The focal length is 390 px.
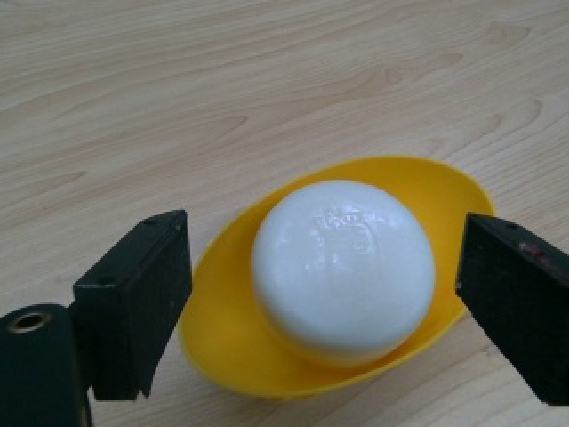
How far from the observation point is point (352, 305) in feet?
0.399

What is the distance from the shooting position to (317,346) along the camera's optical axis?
0.399 ft

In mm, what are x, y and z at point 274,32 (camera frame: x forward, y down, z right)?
(277, -130, -7)

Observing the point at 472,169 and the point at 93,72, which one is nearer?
the point at 472,169

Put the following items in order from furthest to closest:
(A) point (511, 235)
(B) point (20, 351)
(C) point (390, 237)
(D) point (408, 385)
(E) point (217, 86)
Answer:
1. (E) point (217, 86)
2. (D) point (408, 385)
3. (C) point (390, 237)
4. (A) point (511, 235)
5. (B) point (20, 351)

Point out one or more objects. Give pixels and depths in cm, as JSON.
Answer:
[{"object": "shallow yellow plastic oval dish", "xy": [226, 321], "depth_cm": 14.1}, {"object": "round white soap bar", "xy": [342, 269], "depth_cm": 12.6}]

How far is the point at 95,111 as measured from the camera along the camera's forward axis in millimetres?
237

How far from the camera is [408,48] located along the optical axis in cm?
27.4

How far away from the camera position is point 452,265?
15.2 centimetres

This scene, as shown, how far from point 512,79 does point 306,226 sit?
0.729 ft

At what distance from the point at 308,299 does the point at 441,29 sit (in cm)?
25.8

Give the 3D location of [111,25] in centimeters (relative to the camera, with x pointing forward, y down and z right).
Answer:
(27.4, -13.4, -12.3)

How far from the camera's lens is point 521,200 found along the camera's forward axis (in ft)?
0.716

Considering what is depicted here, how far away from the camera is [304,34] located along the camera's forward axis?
27.7 centimetres

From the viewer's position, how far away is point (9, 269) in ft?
0.617

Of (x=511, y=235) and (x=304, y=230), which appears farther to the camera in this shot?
(x=304, y=230)

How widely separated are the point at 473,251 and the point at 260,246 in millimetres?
67

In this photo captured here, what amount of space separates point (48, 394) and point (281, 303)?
0.079 m
